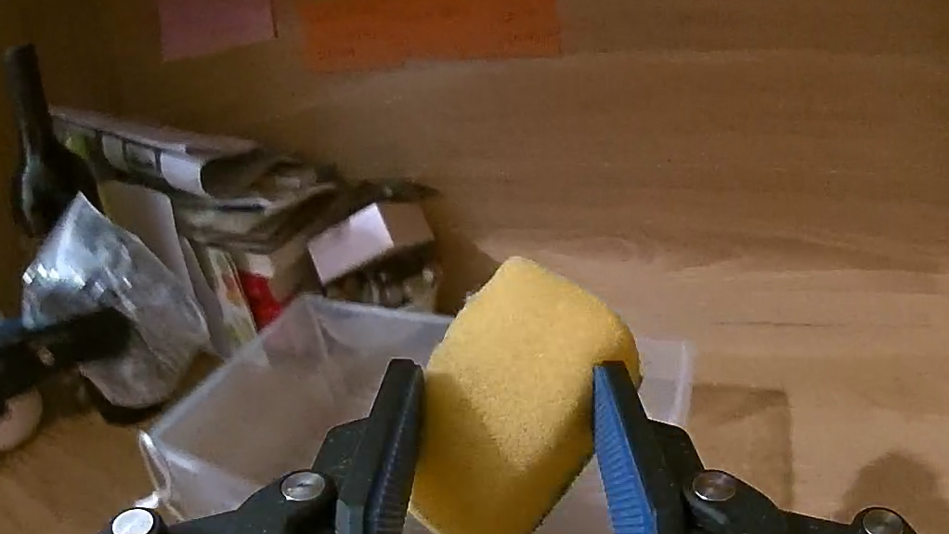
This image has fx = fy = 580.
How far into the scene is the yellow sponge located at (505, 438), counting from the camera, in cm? Approximately 11.2 centimetres
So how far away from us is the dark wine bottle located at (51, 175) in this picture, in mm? Approximately 301 millimetres
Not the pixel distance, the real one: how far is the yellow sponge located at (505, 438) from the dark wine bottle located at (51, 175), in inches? Approximately 14.6 inches
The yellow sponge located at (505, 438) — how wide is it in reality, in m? Approximately 0.039 metres
